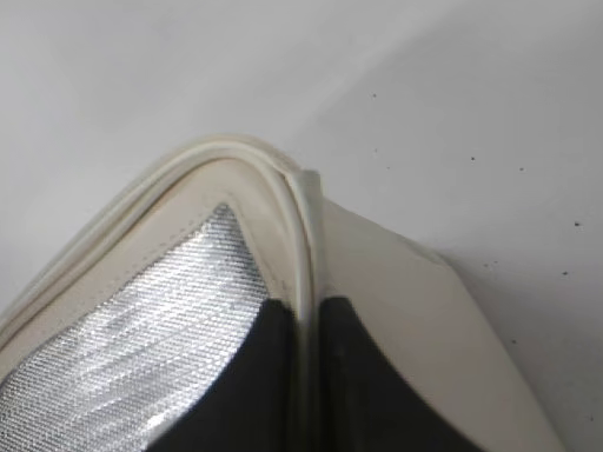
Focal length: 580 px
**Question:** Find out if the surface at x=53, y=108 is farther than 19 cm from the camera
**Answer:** Yes.

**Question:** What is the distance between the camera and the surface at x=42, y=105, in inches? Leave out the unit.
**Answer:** 18.3

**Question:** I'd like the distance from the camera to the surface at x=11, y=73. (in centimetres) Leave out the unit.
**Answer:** 50.5

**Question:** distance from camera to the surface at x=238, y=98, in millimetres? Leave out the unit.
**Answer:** 343

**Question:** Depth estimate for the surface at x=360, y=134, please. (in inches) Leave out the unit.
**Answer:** 11.4

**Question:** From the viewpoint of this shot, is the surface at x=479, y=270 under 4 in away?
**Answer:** No.

